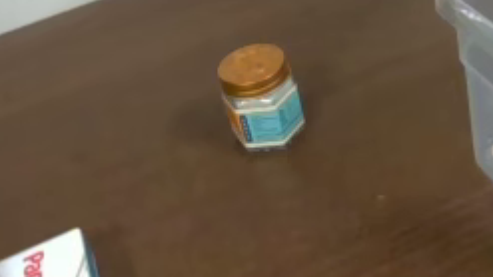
Q: Would you mind estimating how wide the gold lid near column 252, row 68 is in mm? Tell me briefly.
A: Roughly 37mm.
Q: Could you estimate how far the gold lid near column 252, row 68 is from the camera in mm? Tell me briefly.
A: Depth: 368mm.
